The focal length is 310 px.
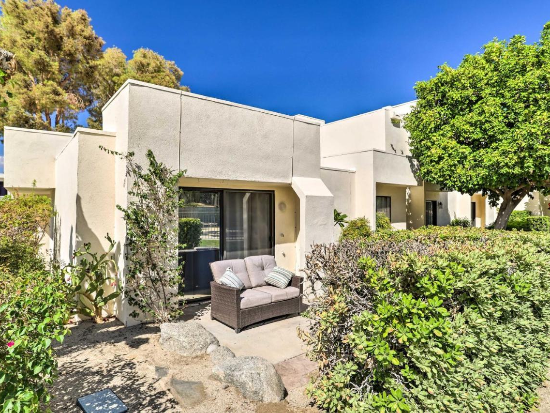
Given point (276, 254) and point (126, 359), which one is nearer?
point (126, 359)

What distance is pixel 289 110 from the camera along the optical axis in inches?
805

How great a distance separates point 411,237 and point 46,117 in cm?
1932

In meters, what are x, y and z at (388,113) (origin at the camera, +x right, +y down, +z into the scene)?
(5.31, -4.37, 14.89)

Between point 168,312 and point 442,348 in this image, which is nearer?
point 442,348

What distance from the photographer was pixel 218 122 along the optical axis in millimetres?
7422

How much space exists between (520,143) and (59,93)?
68.7ft

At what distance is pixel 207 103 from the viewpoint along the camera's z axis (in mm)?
7261

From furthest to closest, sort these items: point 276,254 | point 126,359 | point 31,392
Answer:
1. point 276,254
2. point 126,359
3. point 31,392

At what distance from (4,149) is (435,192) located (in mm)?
19365

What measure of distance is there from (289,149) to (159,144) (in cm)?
358

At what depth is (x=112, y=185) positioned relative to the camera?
6985 mm

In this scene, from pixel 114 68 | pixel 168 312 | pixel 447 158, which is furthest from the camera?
pixel 114 68

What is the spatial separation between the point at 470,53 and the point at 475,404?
47.8 feet

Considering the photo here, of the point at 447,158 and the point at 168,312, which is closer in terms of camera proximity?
the point at 168,312

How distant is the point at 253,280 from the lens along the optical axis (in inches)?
281

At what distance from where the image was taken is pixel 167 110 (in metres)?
6.67

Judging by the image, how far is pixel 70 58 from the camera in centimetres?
1720

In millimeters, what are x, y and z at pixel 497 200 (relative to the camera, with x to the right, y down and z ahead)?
(11268, -297, 16185)

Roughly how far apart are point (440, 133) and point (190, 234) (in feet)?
37.8

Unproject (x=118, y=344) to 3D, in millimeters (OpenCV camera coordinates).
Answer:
(-2751, 2425, 5467)

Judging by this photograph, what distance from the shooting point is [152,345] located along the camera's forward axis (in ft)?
17.8

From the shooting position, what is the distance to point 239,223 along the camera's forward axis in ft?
28.1
